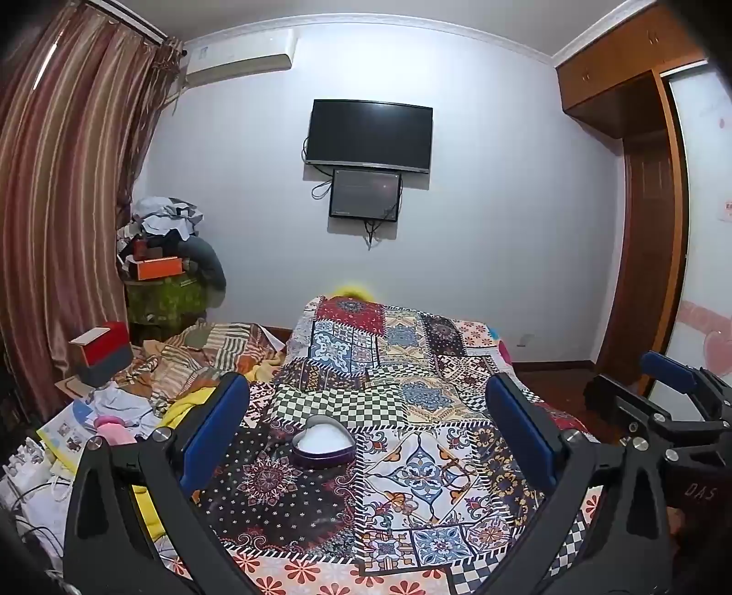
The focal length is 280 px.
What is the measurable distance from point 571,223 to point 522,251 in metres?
0.509

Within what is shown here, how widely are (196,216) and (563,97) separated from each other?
275.5cm

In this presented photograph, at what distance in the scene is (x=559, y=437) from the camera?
0.064 m

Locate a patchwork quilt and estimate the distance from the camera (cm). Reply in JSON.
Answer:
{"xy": [412, 366], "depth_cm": 77.4}

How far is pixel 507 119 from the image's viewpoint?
1452 millimetres

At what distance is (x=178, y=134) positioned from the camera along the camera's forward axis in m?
1.480

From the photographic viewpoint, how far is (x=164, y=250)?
50.72 inches

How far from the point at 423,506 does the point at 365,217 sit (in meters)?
1.467

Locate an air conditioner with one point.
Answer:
(238, 60)

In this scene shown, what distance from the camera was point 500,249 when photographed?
166.9 cm

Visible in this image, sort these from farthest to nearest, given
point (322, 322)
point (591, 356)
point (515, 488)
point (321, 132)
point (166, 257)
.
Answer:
point (591, 356) > point (321, 132) > point (166, 257) > point (322, 322) > point (515, 488)

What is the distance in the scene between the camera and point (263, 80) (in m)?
1.411

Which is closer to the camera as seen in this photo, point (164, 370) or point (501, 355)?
point (164, 370)

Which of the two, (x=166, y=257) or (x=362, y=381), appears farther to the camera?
(x=166, y=257)

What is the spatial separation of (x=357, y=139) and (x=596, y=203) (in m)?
1.859

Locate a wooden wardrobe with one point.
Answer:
(641, 192)

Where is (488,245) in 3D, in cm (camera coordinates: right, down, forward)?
(78.1, -31.5, 166.5)

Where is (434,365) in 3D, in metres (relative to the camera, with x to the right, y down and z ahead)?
(0.212, 0.221, 0.840)

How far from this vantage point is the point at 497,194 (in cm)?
158.3

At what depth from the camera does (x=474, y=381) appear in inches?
30.64

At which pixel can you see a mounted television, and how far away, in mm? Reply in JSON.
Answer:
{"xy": [370, 136], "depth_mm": 1462}
